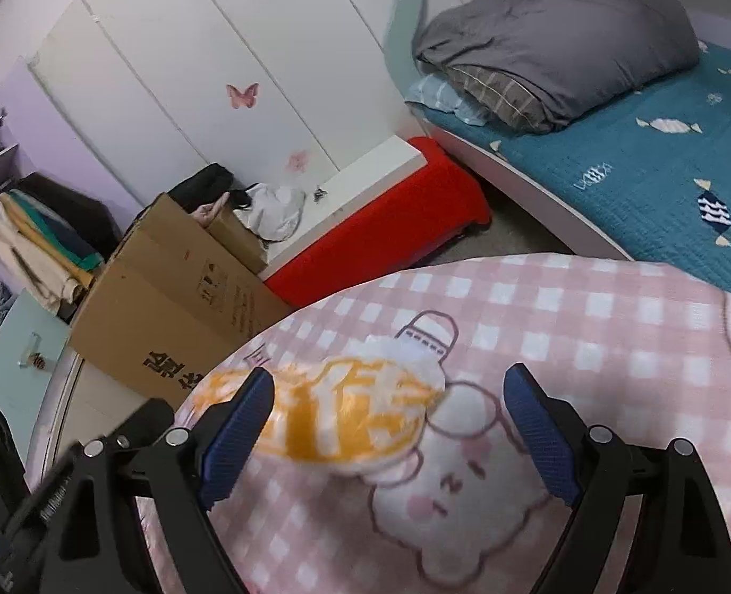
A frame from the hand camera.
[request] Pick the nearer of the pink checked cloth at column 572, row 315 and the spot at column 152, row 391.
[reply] The pink checked cloth at column 572, row 315
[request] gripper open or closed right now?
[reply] Open, jaws wide apart
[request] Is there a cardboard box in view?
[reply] Yes, there's a brown cardboard box on the left.
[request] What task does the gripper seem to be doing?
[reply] It looks like it's about to pick up the crumpled orange and white striped item from the checked fabric.
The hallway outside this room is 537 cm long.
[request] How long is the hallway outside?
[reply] The hallway is 537 cm long.
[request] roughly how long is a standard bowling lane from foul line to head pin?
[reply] 60 feet, about 18.3 m
